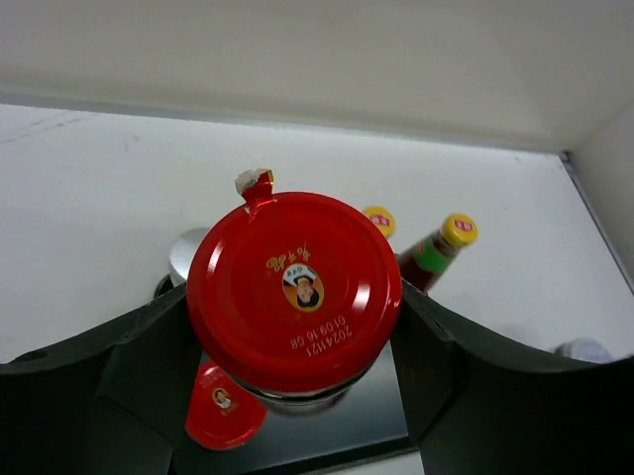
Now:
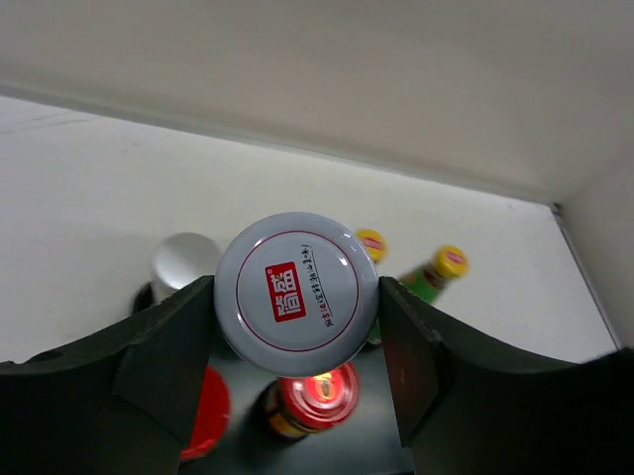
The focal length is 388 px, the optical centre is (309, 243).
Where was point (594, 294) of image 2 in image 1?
[608, 242]
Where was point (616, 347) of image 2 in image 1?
[632, 293]
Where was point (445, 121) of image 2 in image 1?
[445, 80]
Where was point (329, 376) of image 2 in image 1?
hidden
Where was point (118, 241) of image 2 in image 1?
[131, 238]
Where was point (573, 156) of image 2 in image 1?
[581, 103]
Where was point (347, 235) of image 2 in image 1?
moved
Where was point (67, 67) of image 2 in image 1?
[58, 66]
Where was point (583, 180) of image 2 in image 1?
[593, 126]
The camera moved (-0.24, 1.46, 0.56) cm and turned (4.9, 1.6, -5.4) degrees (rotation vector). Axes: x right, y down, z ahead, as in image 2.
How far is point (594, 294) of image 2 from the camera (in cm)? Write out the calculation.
Match in image 1: (608, 242)
Lens distortion: small
With the camera's turn undone = (608, 242) rotated by (-4.9, -1.6, 5.4) degrees = (590, 302)
Parallax in y = 302 - 294 = 8 px, too small to triangulate
Depth by eye: about 70.3 cm
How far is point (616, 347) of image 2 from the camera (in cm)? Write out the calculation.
Match in image 1: (632, 293)
Lens distortion: small
With the camera's turn undone = (632, 293) rotated by (-4.9, -1.6, 5.4) degrees = (612, 355)
Parallax in y = 355 - 347 = 8 px, too small to triangulate
Depth by eye: about 64.2 cm
